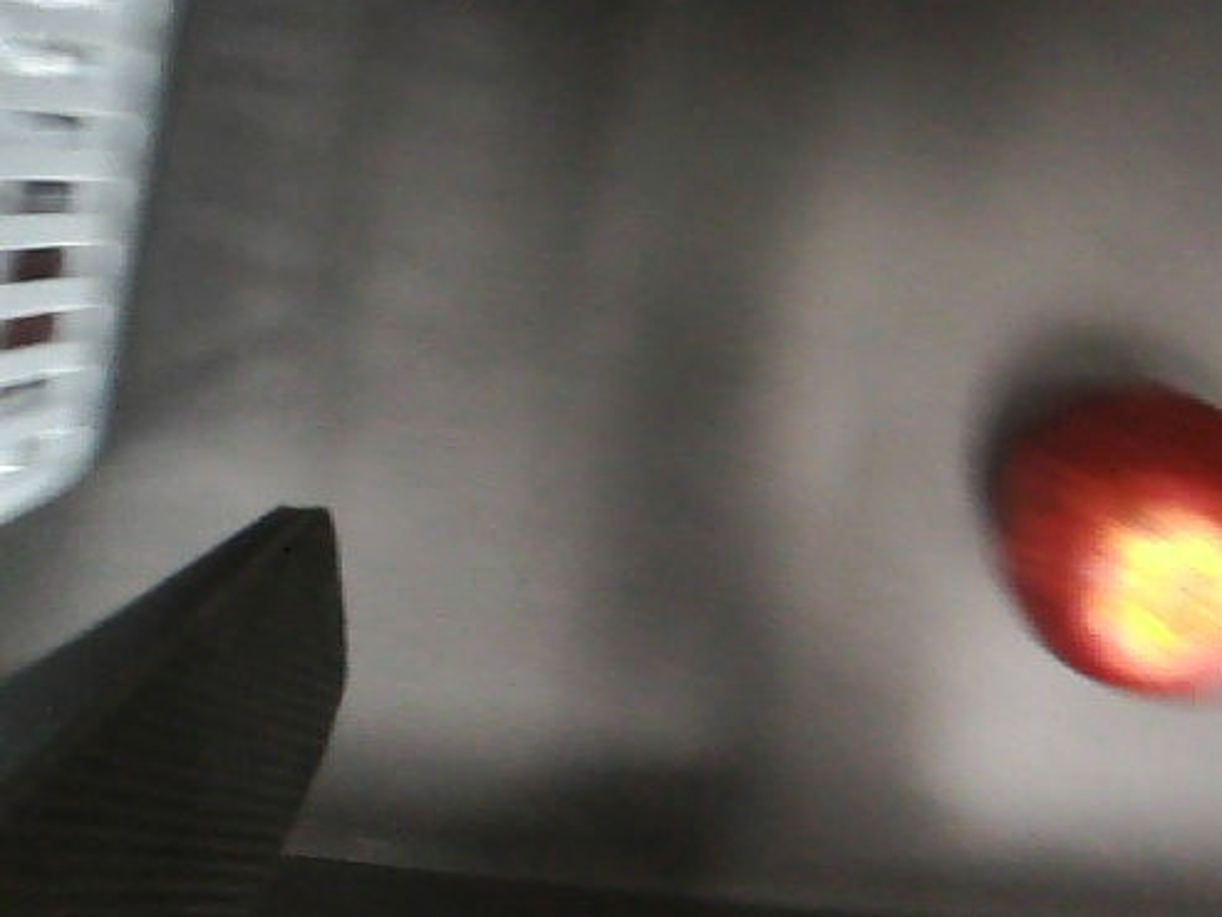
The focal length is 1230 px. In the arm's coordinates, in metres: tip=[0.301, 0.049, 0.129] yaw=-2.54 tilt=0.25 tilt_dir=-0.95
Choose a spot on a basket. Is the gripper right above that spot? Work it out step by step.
Basket: at (78, 105)
Going straight down, the gripper lands at: (784, 306)
Gap right in the picture ≈ -0.163 m
Gap up in the picture ≈ 0.049 m
Picture right, in the arm's axes = (cos(yaw), sin(yaw)) = (cos(-2.54), sin(-2.54)) = (-0.824, -0.566)
Picture up, in the arm's axes = (-sin(yaw), cos(yaw)) = (0.566, -0.824)
Move = gap right * picture right + gap up * picture up = -0.163 * (-0.824, -0.566) + 0.049 * (0.566, -0.824) = (0.162, 0.052) m
Goal = tip + move = (0.301, 0.049) + (0.162, 0.052) = (0.463, 0.101) m
Distance to move = sqrt(0.162^2 + 0.052^2) = 0.170 m
Lined up (within 0.02 m)? 0.170 >= 0.02, so no
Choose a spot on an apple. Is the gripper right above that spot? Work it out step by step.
Apple: at (1141, 544)
Going straight down, the gripper lands at: (784, 306)
Gap right in the picture ≈ 0.080 m
Gap up in the picture ≈ -0.042 m
Picture right, in the arm's axes = (cos(yaw), sin(yaw)) = (cos(-2.54), sin(-2.54)) = (-0.824, -0.566)
Picture up, in the arm's axes = (-sin(yaw), cos(yaw)) = (0.566, -0.824)
Move = gap right * picture right + gap up * picture up = 0.080 * (-0.824, -0.566) + (-0.042) * (0.566, -0.824) = (-0.090, -0.011) m
Goal = tip + move = (0.301, 0.049) + (-0.090, -0.011) = (0.211, 0.038) m
Distance to move = sqrt((-0.090)^2 + (-0.011)^2) = 0.091 m
Lined up (within 0.02 m)? 0.091 >= 0.02, so no
